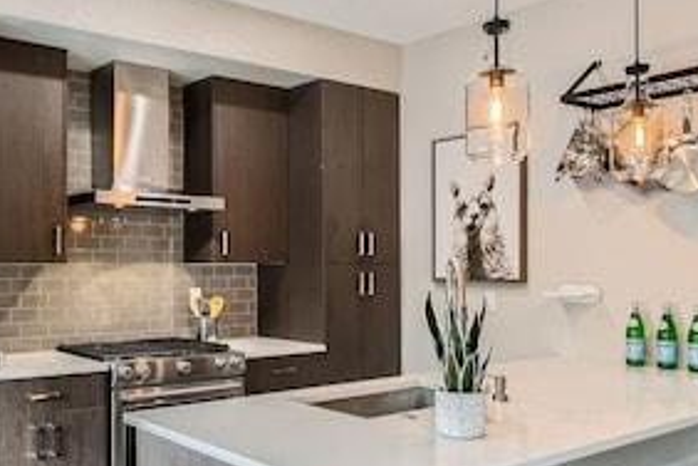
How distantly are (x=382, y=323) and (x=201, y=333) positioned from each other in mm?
1140

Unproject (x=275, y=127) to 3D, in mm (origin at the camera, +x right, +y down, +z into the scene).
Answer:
(-459, -630, 4599)

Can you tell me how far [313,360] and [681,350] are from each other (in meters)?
1.80

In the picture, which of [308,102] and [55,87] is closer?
[55,87]

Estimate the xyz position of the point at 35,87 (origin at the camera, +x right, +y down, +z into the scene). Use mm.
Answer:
(-1493, -692, 3451)

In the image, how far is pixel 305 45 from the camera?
4.39 m

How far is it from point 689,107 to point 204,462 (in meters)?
2.66

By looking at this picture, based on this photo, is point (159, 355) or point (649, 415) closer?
point (649, 415)

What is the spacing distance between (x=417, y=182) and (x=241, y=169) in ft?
3.69

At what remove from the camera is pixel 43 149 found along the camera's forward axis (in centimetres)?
346

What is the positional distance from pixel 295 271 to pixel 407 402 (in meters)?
1.89

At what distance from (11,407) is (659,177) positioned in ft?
9.94

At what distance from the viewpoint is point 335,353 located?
450cm

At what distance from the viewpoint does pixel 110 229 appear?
13.5 feet

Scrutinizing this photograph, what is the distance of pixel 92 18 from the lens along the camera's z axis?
340 centimetres

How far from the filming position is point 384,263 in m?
4.84

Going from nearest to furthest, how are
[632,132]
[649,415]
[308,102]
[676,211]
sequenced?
[649,415] → [632,132] → [676,211] → [308,102]

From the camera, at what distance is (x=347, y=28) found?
4.55 meters

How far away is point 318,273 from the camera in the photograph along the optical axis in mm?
4474

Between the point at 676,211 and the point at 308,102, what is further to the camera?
the point at 308,102

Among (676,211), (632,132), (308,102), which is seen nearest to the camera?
(632,132)

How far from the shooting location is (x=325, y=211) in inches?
176

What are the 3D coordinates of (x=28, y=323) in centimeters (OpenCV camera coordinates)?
(-168, 47, 377)
